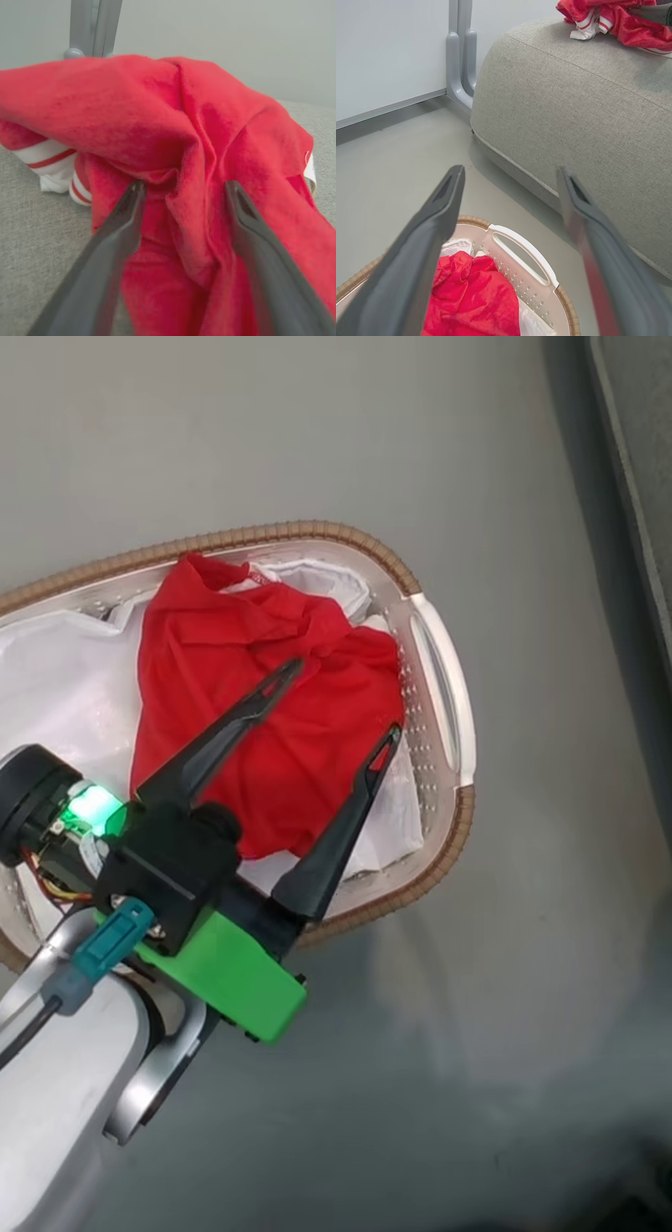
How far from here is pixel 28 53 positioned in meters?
0.45

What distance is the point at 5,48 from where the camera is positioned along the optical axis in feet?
1.43

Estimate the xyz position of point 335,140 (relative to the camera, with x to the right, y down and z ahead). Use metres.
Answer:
(0.208, -0.034, 0.287)

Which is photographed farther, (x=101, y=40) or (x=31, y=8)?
(x=101, y=40)

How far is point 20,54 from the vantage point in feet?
1.47

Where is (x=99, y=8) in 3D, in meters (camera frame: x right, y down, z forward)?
(-0.120, -0.280, 0.433)

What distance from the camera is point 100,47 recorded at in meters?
0.48

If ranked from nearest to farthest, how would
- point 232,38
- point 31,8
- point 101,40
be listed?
point 31,8
point 101,40
point 232,38

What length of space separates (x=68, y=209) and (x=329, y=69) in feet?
2.42

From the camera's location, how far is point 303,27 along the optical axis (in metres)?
0.52

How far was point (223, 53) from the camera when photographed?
55.6 cm

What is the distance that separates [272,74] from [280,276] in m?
0.65

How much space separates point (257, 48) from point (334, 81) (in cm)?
27.9

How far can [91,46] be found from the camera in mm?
476

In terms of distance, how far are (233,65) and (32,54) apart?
42.8 centimetres

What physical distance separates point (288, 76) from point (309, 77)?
6.3cm

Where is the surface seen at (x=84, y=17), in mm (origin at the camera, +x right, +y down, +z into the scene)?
(-148, -265, 436)

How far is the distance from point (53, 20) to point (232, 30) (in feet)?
1.15

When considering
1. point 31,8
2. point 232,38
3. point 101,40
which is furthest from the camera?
point 232,38

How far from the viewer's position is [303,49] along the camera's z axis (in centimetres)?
56.5

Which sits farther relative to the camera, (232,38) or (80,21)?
(232,38)

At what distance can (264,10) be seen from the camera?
49.1 centimetres
